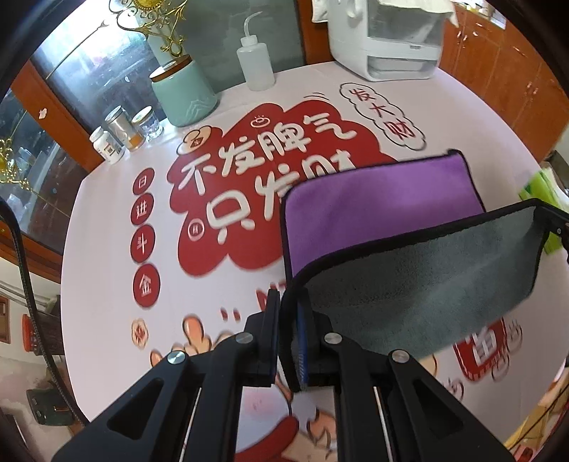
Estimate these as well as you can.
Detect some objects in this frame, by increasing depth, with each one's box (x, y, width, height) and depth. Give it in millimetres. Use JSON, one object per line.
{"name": "purple cloth", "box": [285, 151, 200, 125], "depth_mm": 247}
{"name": "white plastic bottle", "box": [237, 12, 38, 79], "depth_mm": 313}
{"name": "silver lidded jar", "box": [105, 106, 40, 45], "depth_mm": 317}
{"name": "small glass jar", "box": [132, 106, 31, 34], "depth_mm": 352}

